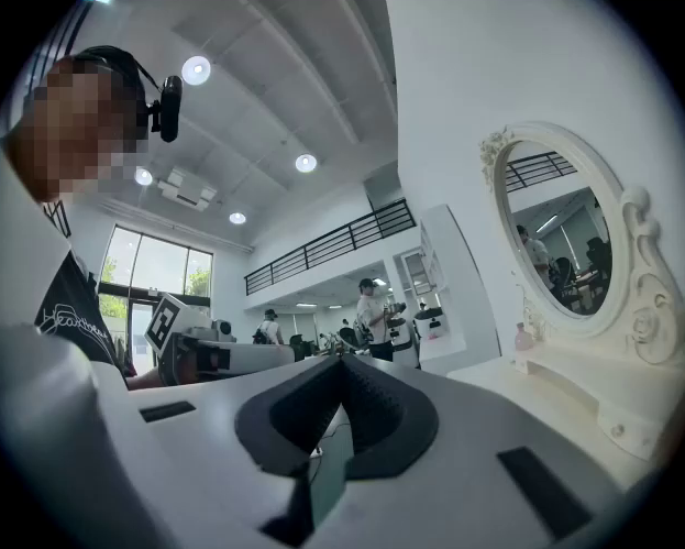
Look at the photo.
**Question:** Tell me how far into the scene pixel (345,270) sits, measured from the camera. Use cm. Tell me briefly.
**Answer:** In this image, the depth of pixel (345,270) is roughly 404.2 cm.

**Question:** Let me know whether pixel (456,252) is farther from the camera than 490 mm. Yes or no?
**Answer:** yes

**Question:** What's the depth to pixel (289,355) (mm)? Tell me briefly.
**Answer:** Pixel (289,355) is at a depth of 160 mm.

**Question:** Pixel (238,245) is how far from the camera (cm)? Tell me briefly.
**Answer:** The z-distance from the camera to pixel (238,245) is 529.9 cm.

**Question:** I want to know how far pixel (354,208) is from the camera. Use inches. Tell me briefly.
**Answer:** The camera is separated from pixel (354,208) by 174.5 in.

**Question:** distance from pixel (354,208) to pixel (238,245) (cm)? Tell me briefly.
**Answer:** Measured point to point, pixel (354,208) and pixel (238,245) are 421.6 cm apart.

